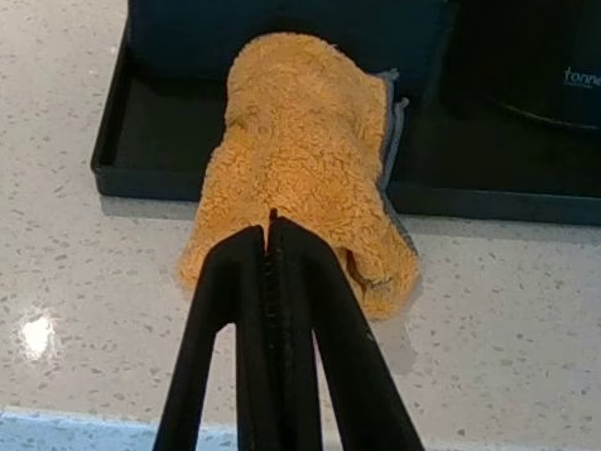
Input: I'm trying to figure out if point [558, 81] or point [523, 348] is closer to the camera. Which?
Output: point [523, 348]
Input: Estimate the distance that separates point [523, 348] and point [44, 329].
Output: 18.2 cm
Input: camera to point [378, 72] distance pls
Output: 44.5 cm
Input: Is point [44, 329] less than 65 cm from the camera? Yes or no?
Output: yes
Input: Distance of point [575, 360] from the lens?
Output: 32.3 cm
Input: 24 cm — is point [535, 172] closer than that to the camera? Yes or no?
Output: no
Input: How distant is point [378, 72] from point [558, 81]?
Output: 9.1 cm
